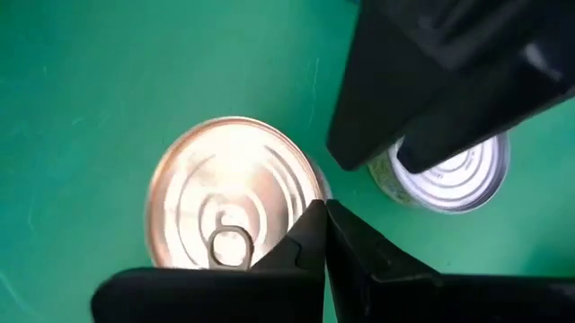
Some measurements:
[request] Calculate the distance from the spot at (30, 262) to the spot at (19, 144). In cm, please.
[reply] 6.4
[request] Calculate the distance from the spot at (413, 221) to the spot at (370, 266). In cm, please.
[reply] 15.6
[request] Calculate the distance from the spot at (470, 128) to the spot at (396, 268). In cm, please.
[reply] 7.0
